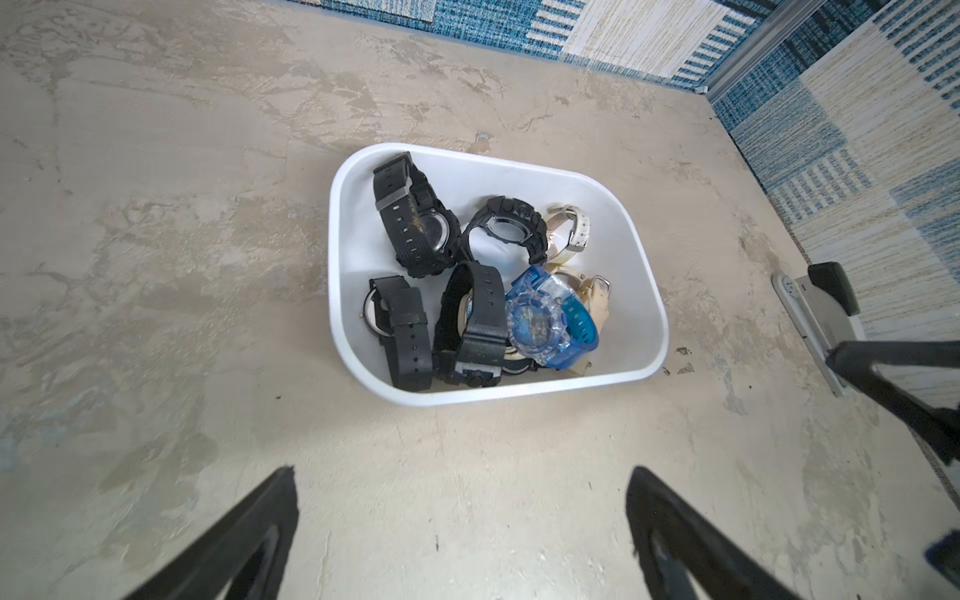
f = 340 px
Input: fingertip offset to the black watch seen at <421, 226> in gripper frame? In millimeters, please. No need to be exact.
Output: 25 left, 30 up and 133 forward
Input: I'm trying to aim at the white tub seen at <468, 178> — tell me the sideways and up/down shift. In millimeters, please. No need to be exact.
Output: 4 right and 44 up
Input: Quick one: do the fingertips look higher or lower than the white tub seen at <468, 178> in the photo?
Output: lower
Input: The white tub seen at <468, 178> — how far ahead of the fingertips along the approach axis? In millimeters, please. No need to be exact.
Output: 205
